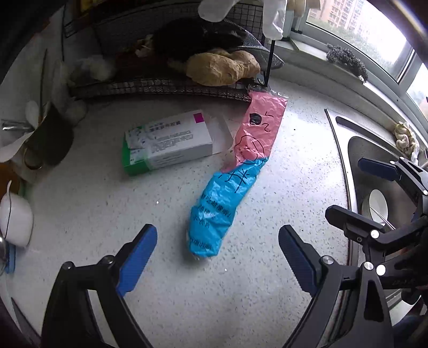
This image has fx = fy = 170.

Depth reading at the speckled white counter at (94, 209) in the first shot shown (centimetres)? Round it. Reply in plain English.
The speckled white counter at (94, 209) in the first shot shown sits 17 cm from the camera.

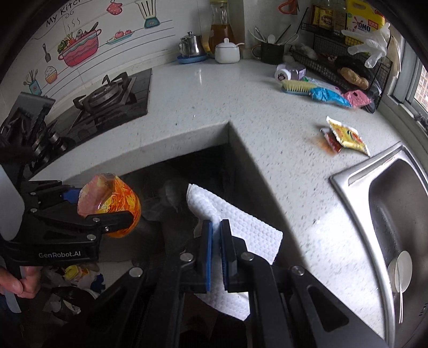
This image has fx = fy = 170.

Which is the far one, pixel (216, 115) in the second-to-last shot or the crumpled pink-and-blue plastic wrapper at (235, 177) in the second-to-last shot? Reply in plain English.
Looking at pixel (216, 115) in the second-to-last shot and the crumpled pink-and-blue plastic wrapper at (235, 177) in the second-to-last shot, the one further back is pixel (216, 115) in the second-to-last shot.

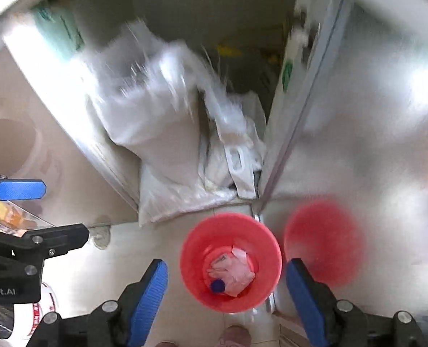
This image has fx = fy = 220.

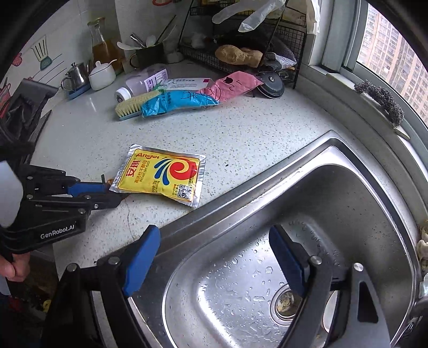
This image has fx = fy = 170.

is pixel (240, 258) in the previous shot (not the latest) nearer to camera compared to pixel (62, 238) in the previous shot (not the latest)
No.

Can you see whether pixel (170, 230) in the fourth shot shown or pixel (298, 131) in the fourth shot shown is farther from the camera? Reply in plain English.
Between pixel (170, 230) in the fourth shot shown and pixel (298, 131) in the fourth shot shown, the one lying at greater depth is pixel (298, 131) in the fourth shot shown.

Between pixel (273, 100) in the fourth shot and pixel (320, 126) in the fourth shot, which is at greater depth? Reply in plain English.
Of pixel (273, 100) in the fourth shot and pixel (320, 126) in the fourth shot, the one farther from the camera is pixel (273, 100) in the fourth shot.

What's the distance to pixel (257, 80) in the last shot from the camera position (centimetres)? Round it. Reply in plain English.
Looking through the camera, pixel (257, 80) in the last shot is about 24 cm away.

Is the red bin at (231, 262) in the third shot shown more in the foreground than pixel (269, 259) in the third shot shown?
No.

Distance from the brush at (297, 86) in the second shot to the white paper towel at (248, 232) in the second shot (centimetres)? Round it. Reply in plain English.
A straight line from the white paper towel at (248, 232) in the second shot to the brush at (297, 86) in the second shot would be 34 cm long.

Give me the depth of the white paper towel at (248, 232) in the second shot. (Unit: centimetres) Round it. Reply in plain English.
Seen from the camera, the white paper towel at (248, 232) in the second shot lies at a depth of 12 cm.

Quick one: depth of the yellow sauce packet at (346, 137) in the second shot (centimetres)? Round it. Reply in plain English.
The range from the camera to the yellow sauce packet at (346, 137) in the second shot is 19 cm.

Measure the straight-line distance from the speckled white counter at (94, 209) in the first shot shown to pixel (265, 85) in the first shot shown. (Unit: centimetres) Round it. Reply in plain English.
The real-world distance between the speckled white counter at (94, 209) in the first shot shown and pixel (265, 85) in the first shot shown is approximately 28 cm.

